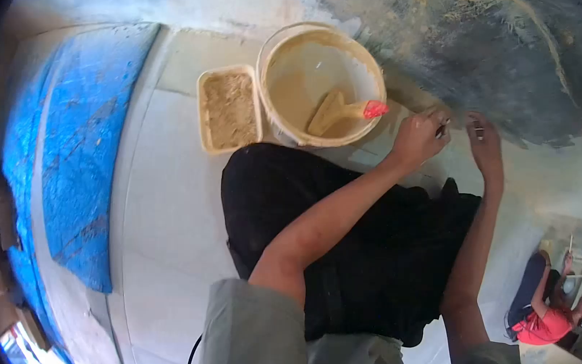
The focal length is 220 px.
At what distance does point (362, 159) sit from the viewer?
47.3cm

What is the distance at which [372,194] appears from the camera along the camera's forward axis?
12.86 inches

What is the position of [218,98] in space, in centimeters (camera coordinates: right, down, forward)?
(-15.1, -17.2, 42.4)

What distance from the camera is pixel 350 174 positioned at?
347 millimetres

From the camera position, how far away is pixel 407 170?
12.53 inches

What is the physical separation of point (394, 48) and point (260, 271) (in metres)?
0.402

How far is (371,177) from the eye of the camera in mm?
337

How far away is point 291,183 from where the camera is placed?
0.321m

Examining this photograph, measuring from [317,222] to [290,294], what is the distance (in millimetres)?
113

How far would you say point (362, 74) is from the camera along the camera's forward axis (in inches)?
13.49

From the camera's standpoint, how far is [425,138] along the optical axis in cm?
30.5

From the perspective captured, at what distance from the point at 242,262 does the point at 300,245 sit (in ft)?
0.381

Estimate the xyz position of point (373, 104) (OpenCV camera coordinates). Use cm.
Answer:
(11.8, -11.2, 29.2)

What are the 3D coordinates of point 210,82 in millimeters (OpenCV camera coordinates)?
(-168, -204, 404)

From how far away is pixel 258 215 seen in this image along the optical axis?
1.045ft
